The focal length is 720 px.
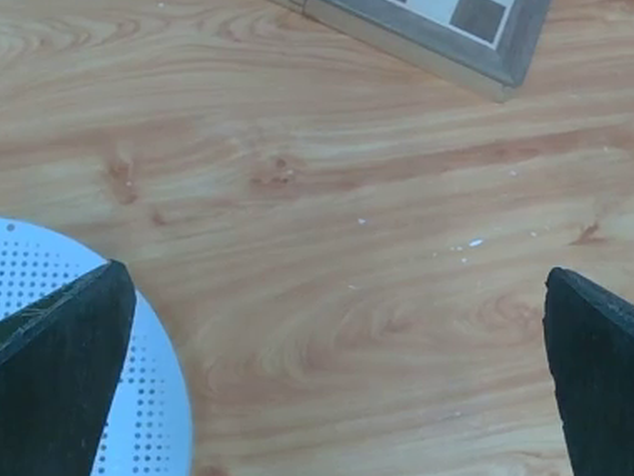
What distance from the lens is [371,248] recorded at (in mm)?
422

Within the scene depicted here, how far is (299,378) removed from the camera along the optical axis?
397 millimetres

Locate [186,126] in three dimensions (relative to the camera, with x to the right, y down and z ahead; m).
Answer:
(-0.077, -0.066, 0.427)

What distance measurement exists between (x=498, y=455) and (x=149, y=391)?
19.7cm

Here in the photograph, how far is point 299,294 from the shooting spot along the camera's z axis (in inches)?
16.10

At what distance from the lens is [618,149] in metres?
0.463

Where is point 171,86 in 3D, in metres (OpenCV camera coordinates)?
(-0.087, -0.092, 0.433)

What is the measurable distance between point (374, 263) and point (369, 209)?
0.106 feet

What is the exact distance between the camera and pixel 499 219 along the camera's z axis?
17.26 inches

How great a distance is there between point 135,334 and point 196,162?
130mm

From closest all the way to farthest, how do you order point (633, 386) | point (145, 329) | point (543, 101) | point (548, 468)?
1. point (633, 386)
2. point (145, 329)
3. point (548, 468)
4. point (543, 101)

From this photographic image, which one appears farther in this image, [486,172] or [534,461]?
[486,172]

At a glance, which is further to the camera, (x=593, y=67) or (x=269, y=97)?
(x=593, y=67)

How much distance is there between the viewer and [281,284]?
16.11 inches

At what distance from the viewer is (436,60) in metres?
0.445

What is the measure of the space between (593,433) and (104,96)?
367 mm

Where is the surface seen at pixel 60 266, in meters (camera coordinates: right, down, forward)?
(-0.115, 0.012, 0.329)

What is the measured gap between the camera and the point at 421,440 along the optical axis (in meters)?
0.397

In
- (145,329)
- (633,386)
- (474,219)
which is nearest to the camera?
(633,386)

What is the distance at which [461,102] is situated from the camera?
456 millimetres

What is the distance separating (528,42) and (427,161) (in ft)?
0.330

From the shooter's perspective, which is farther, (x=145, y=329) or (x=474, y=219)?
(x=474, y=219)

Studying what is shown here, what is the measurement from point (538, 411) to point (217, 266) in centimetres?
19.8
